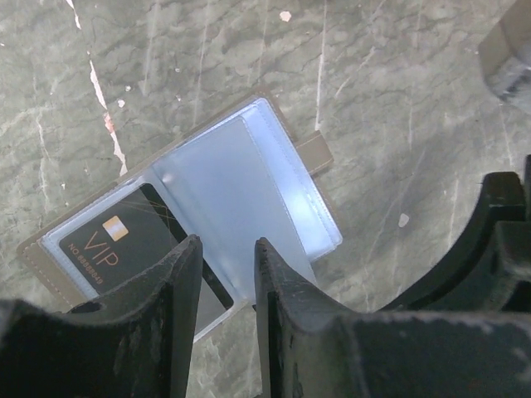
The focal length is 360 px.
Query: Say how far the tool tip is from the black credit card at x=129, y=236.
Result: 6.9 cm
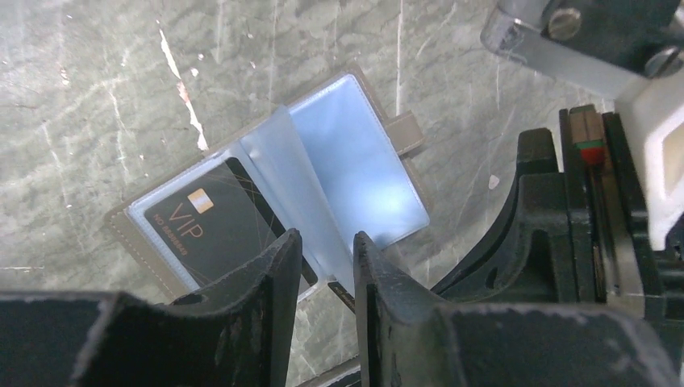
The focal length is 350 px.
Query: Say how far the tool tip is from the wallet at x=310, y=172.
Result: 6.2 cm
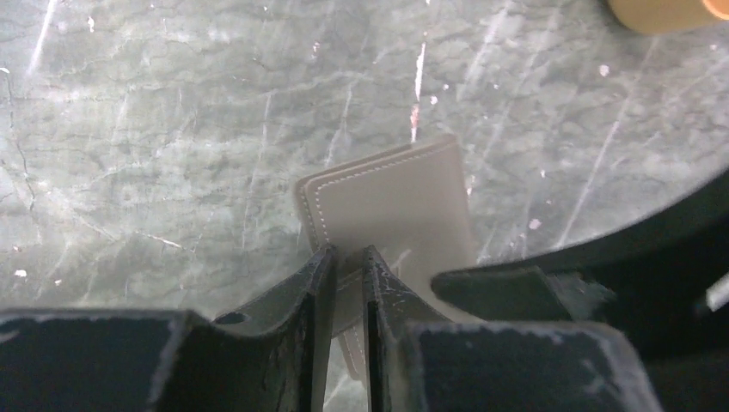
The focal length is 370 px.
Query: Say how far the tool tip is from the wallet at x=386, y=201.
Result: 3.5 cm
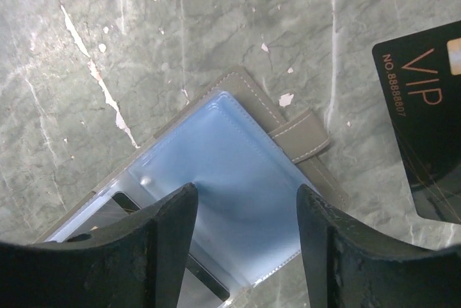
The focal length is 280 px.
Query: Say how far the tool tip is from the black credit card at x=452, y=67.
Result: 10.3 cm
